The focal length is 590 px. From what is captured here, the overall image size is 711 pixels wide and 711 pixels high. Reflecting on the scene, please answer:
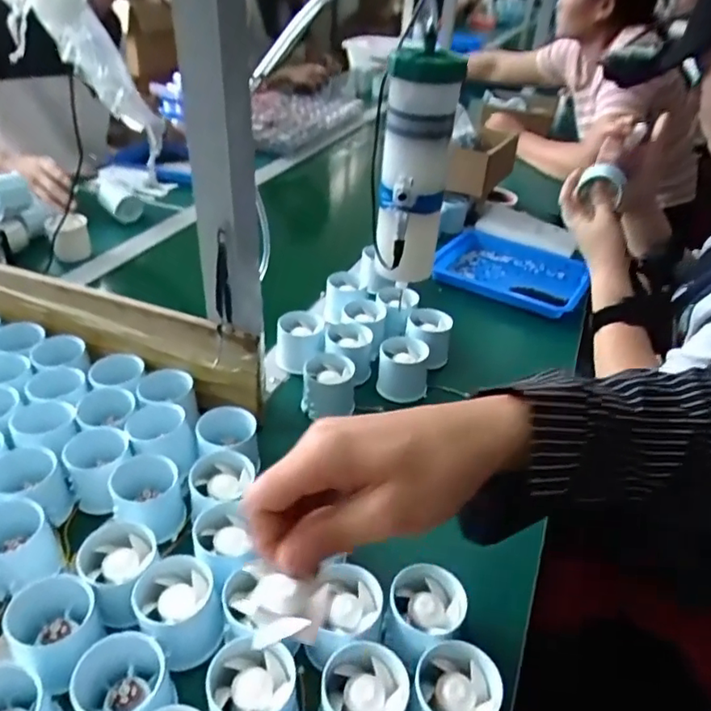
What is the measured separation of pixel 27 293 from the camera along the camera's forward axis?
2.057 feet

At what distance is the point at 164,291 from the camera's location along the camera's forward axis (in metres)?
1.369

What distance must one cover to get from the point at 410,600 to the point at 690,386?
23.7cm

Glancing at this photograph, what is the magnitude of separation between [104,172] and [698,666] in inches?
49.61

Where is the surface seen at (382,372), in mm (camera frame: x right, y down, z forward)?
(29, 18, 623)

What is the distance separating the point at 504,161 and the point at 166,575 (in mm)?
879

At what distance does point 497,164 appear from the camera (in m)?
1.005

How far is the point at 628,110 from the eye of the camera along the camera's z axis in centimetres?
136.6

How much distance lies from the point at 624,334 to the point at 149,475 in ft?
1.761

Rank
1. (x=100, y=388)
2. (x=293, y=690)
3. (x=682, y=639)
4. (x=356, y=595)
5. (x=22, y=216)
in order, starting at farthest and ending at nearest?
(x=22, y=216) > (x=682, y=639) > (x=100, y=388) > (x=356, y=595) > (x=293, y=690)

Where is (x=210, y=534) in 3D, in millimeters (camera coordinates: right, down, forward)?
(-110, 136, 447)

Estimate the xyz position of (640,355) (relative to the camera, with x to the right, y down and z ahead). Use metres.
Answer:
(0.344, 0.000, 0.709)

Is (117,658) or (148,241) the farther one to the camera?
(148,241)

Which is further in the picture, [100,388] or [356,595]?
[100,388]

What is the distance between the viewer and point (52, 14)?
0.487m

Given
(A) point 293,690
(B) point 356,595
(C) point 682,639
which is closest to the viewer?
(A) point 293,690

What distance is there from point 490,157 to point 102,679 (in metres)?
0.883

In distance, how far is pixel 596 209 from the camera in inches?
27.96

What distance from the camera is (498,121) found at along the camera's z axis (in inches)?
61.87

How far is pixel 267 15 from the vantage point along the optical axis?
205.2cm

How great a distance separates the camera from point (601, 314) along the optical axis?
690mm

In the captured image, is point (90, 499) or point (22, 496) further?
point (90, 499)

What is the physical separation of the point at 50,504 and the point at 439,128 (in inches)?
17.13
